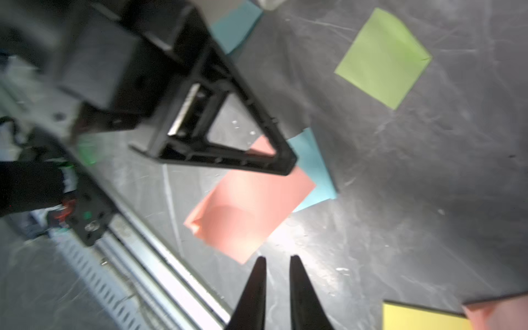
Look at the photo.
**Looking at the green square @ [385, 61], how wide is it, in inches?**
About 2.9 in.

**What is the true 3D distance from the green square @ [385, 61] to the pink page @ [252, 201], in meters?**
About 0.195 m.

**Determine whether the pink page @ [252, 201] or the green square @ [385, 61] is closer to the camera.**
The pink page.

